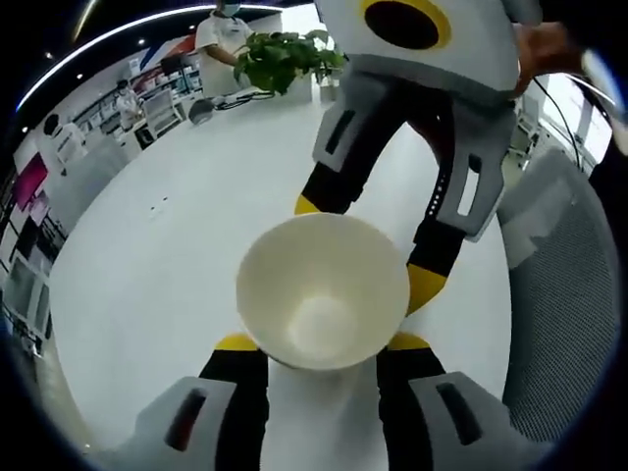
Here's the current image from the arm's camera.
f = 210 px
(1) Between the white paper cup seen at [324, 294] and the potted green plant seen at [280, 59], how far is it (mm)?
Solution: 665 millimetres
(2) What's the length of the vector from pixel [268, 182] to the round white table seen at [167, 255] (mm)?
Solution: 203 millimetres
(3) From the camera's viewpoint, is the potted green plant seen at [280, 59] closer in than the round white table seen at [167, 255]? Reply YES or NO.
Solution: NO
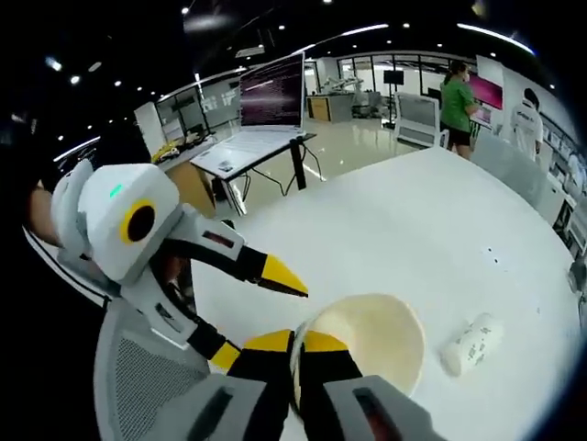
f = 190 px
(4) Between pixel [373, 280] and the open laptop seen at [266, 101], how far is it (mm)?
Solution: 577 millimetres
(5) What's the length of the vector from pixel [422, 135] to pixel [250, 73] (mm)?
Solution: 1596 millimetres
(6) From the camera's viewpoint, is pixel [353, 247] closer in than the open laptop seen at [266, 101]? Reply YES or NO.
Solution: YES
